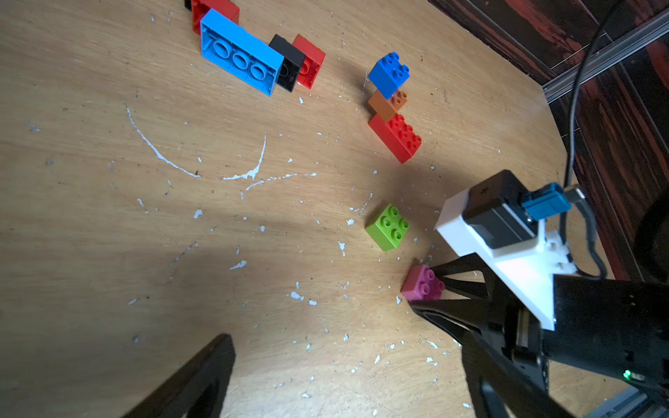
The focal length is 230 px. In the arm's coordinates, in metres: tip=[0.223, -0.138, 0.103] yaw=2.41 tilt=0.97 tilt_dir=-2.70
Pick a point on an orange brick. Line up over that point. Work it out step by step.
Orange brick: pixel (386, 108)
Spot straight below the gripper: (277, 330)
Gap right in the picture ≈ 0.091 m
Gap up in the picture ≈ 0.210 m
Picture right, in the arm's axes = (cos(yaw), sin(yaw)) = (cos(2.41), sin(2.41)) = (-0.744, 0.668)
Picture up, in the arm's axes = (-sin(yaw), cos(yaw)) = (-0.668, -0.744)
Move = gap right × picture right + gap up × picture up = 0.091 × (-0.744, 0.668) + 0.210 × (-0.668, -0.744) = (-0.208, -0.095) m
Goal = tip + move = (0.223, -0.138) + (-0.208, -0.095) = (0.015, -0.233) m
Distance to move = √((-0.208)² + (-0.095)²) = 0.229 m
Lined up to begin with (within 0.02 m)? 0.229 ≥ 0.02, so no
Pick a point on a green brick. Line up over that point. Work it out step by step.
Green brick: pixel (389, 228)
Spot straight below the gripper: (277, 330)
Gap right in the picture ≈ 0.096 m
Gap up in the picture ≈ 0.083 m
Picture right, in the arm's axes = (cos(yaw), sin(yaw)) = (cos(2.41), sin(2.41)) = (-0.744, 0.668)
Picture up, in the arm's axes = (-sin(yaw), cos(yaw)) = (-0.668, -0.744)
Move = gap right × picture right + gap up × picture up = 0.096 × (-0.744, 0.668) + 0.083 × (-0.668, -0.744) = (-0.127, 0.002) m
Goal = tip + move = (0.223, -0.138) + (-0.127, 0.002) = (0.096, -0.136) m
Distance to move = √((-0.127)² + 0.002²) = 0.127 m
Lined up to begin with (within 0.02 m)? 0.127 ≥ 0.02, so no
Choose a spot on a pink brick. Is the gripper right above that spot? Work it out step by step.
Pink brick: pixel (423, 288)
Spot straight below the gripper: (277, 330)
Gap right in the picture ≈ 0.130 m
Gap up in the picture ≈ 0.032 m
Picture right, in the arm's axes = (cos(yaw), sin(yaw)) = (cos(2.41), sin(2.41)) = (-0.744, 0.668)
Picture up, in the arm's axes = (-sin(yaw), cos(yaw)) = (-0.668, -0.744)
Move = gap right × picture right + gap up × picture up = 0.130 × (-0.744, 0.668) + 0.032 × (-0.668, -0.744) = (-0.118, 0.063) m
Goal = tip + move = (0.223, -0.138) + (-0.118, 0.063) = (0.105, -0.075) m
Distance to move = √((-0.118)² + 0.063²) = 0.134 m
Lined up (within 0.02 m)? 0.134 ≥ 0.02, so no
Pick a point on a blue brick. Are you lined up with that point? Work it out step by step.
Blue brick: pixel (231, 47)
Spot straight below the gripper: (277, 330)
Gap right in the picture ≈ -0.069 m
Gap up in the picture ≈ 0.210 m
Picture right, in the arm's axes = (cos(yaw), sin(yaw)) = (cos(2.41), sin(2.41)) = (-0.744, 0.668)
Picture up, in the arm's axes = (-sin(yaw), cos(yaw)) = (-0.668, -0.744)
Move = gap right × picture right + gap up × picture up = -0.069 × (-0.744, 0.668) + 0.210 × (-0.668, -0.744) = (-0.089, -0.202) m
Goal = tip + move = (0.223, -0.138) + (-0.089, -0.202) = (0.134, -0.340) m
Distance to move = √((-0.089)² + (-0.202)²) = 0.221 m
Lined up (within 0.02 m)? 0.221 ≥ 0.02, so no
